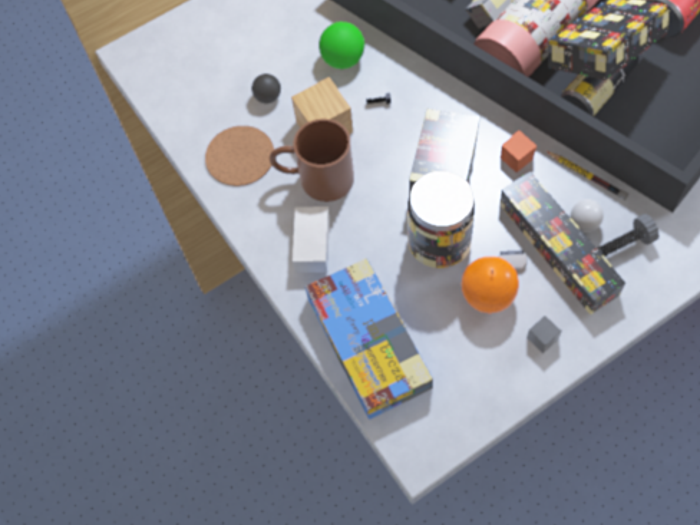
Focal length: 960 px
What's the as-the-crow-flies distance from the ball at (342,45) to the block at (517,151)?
~0.29 metres
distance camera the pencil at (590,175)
~1.28 metres
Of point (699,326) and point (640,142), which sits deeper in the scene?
Point (699,326)
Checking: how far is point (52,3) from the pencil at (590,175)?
~1.86 metres
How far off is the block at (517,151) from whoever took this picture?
~1.28 metres
